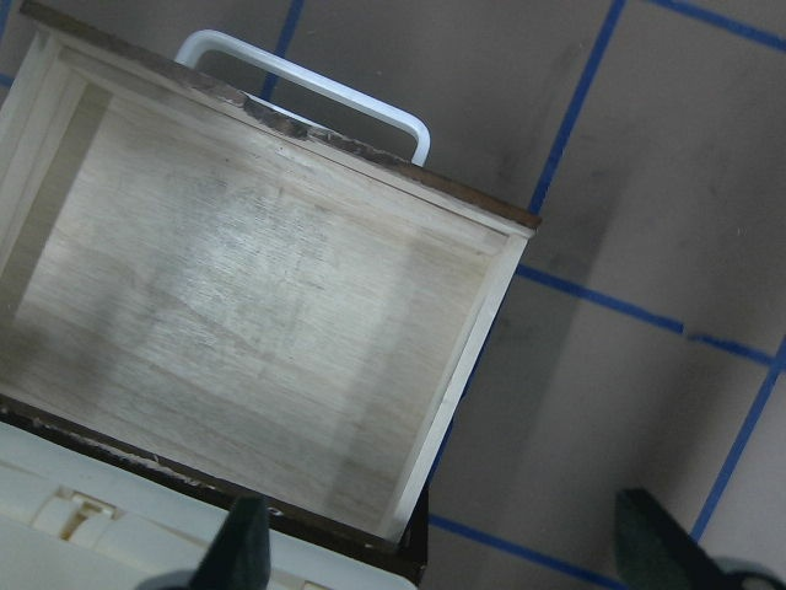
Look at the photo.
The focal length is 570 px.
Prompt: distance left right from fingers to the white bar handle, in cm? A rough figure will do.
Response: For the fingers to line up with the white bar handle, the hand should shift 13 centimetres left.

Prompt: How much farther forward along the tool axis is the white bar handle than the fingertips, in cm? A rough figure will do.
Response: Along the gripper's pointing direction, the white bar handle lies ahead of the fingertips by 21 centimetres.

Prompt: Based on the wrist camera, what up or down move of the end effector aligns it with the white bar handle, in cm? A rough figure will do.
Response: Seen from the wrist camera, the white bar handle sits off the gripper axis vertically, at 19 centimetres up.

